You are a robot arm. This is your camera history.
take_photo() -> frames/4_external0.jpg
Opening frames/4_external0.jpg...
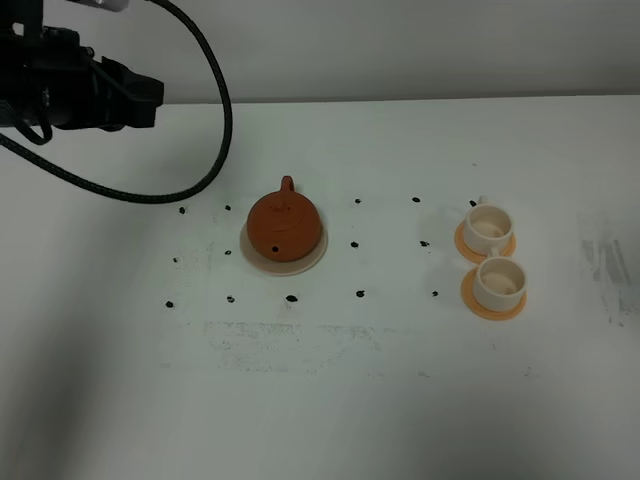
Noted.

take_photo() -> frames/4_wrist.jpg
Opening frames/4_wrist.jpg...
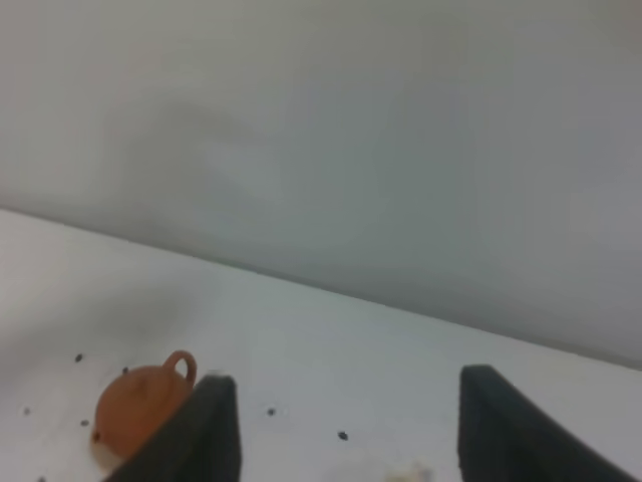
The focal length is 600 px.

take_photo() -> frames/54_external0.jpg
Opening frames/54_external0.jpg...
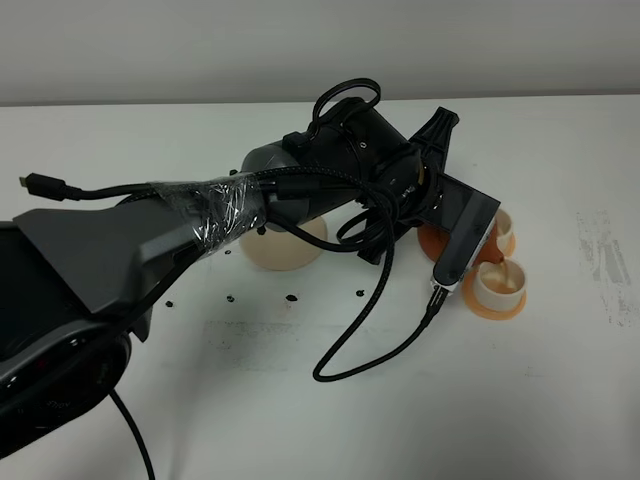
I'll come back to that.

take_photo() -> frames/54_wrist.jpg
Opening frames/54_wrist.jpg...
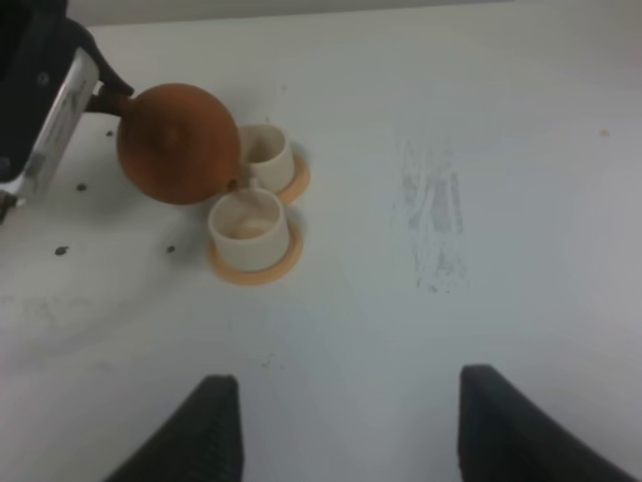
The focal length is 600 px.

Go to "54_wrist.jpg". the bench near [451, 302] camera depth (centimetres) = 42.1
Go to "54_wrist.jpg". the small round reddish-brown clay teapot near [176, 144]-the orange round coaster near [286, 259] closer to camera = small round reddish-brown clay teapot
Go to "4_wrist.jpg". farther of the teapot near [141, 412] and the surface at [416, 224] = surface at [416, 224]
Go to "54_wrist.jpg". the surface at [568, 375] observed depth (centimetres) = 37.9
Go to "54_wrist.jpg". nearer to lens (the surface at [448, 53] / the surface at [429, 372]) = surface at [429, 372]
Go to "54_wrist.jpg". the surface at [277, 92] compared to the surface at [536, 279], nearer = surface at [536, 279]
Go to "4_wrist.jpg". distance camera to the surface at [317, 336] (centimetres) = 70.0
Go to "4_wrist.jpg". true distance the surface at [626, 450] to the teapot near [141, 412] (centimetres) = 44.2
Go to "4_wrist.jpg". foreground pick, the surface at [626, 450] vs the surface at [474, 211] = surface at [626, 450]
